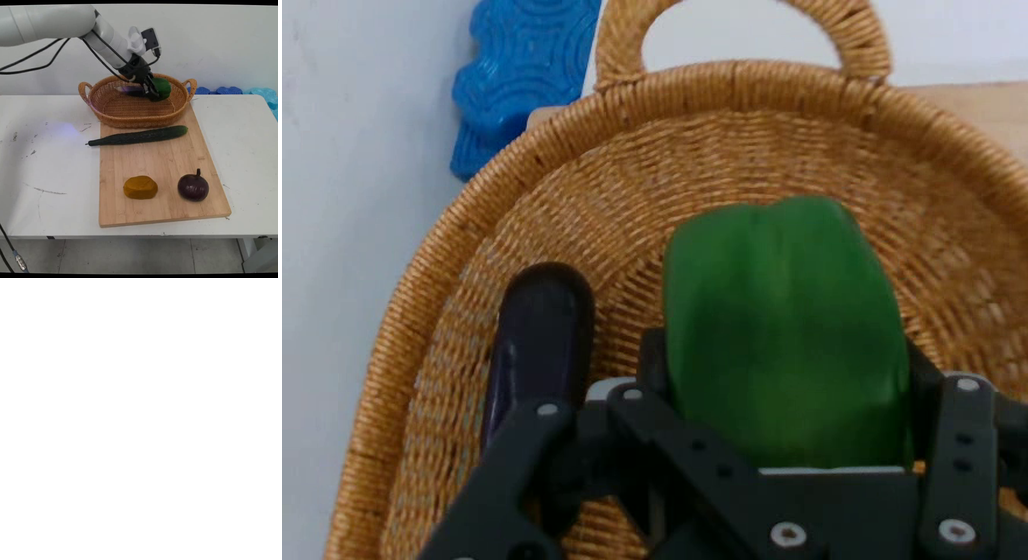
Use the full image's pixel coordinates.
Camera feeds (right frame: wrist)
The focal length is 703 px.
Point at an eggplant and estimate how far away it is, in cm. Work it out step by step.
Position in the image: (538, 349)
Edges: (492, 352), (588, 364)
Apparent size = √((588 − 492)² + (364 − 352)²) = 97 px
Actual size ≈ 3.8 cm
Distance = focal length × actual size / apparent size = 703 × 3.8 / 97 = 27.5 cm
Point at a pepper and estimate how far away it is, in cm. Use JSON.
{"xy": [784, 326], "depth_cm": 15.7}
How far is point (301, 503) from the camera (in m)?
0.481
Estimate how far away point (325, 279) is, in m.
0.498
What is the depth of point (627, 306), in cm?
31.7
